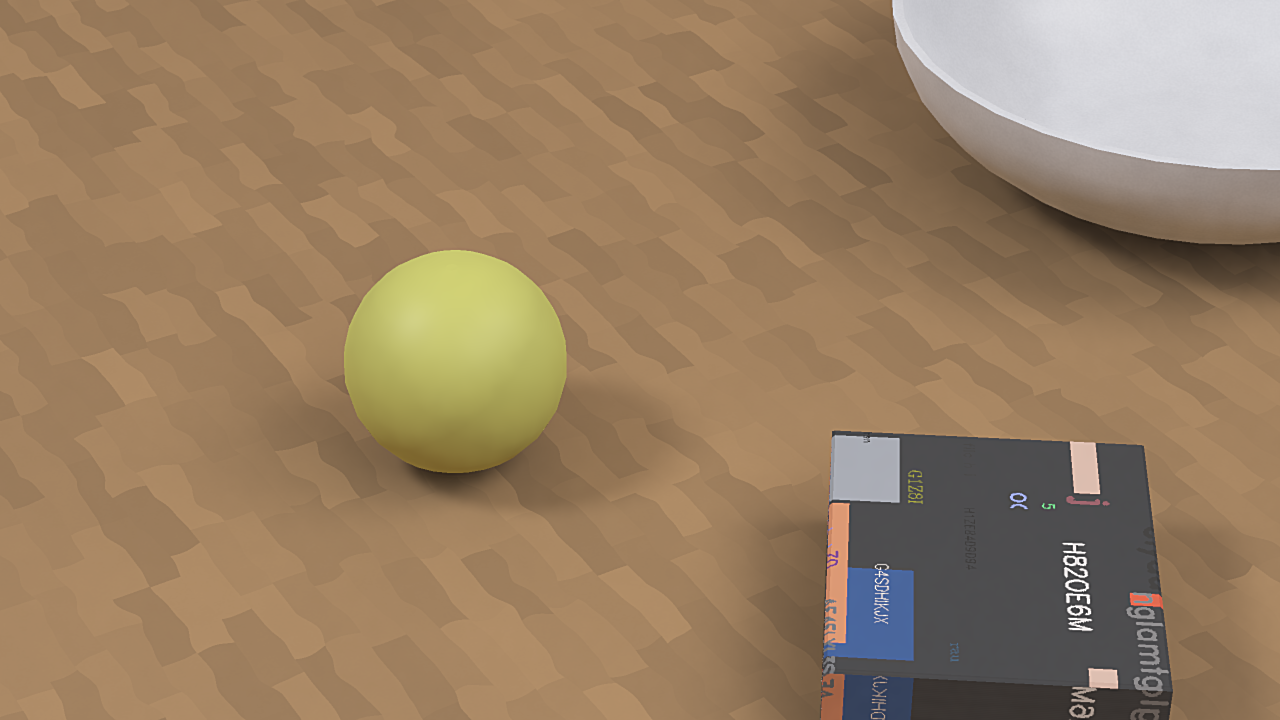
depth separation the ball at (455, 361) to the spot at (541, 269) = 11.8 cm
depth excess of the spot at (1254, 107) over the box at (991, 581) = 23.5 cm
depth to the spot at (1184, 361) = 77.9 cm
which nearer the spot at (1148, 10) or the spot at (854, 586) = the spot at (854, 586)
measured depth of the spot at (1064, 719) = 63.0 cm
